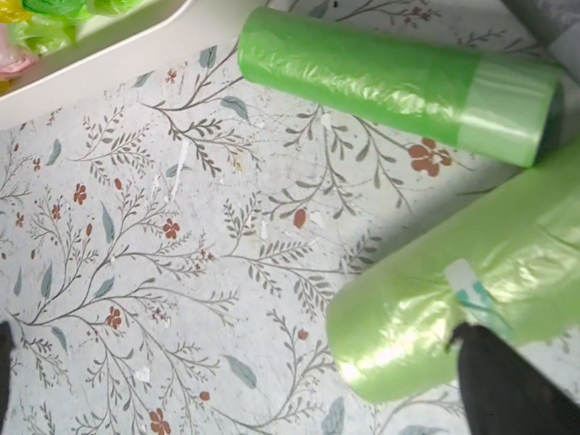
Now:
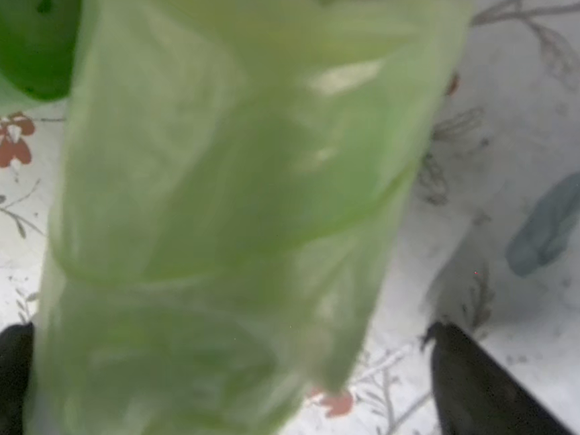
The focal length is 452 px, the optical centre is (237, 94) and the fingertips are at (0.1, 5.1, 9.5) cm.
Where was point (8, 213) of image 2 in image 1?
[398, 191]
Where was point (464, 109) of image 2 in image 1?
out of view
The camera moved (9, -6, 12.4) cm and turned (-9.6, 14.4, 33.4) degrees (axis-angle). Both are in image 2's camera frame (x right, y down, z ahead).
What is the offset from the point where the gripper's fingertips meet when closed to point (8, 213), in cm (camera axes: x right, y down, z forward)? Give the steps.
In image 1: (398, 191)
Lens distortion: small
Corrected for the turn = (398, 191) rotated by (9.6, -14.4, -33.4) degrees = (287, 48)
Shift in x = 287 − 8 = 279 px
Pixels from centre = 287 − 237 = 50 px
Depth = (focal length × move right − pixels from centre × move ahead) / shift = (452 × 9 − 50 × 12.4) / 279 = (4068 − 620) / 279 = 3448 / 279 = 12.4 cm
Right of the camera ≈ -6.3 cm
Down from the camera ≈ 3.0 cm
Offset = (right, down, depth) − fingertips = (-6.3, 3.0, 12.4) − (0.1, 5.1, 9.5) = (-6.4, -2.1, 2.9) cm
Would the fingertips close on that exact spot? no
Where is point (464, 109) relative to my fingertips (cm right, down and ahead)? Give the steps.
In image 1: out of view, so can't triangulate
Depth by eye ≈ 8.5 cm
Right of the camera = (x − centre x) × depth / focal length = (464 − 237) × 8.5 / 452 = 4.3 cm
Down from the camera = (y − centre y) × depth / focal length = (109 − 94) × 8.5 / 452 = 0.3 cm
Offset = (right, down, depth) − fingertips = (4.3, 0.3, 8.5) − (0.1, 5.1, 9.5) = (4.2, -4.8, -1.0) cm
Would the fingertips close on that exact spot? no
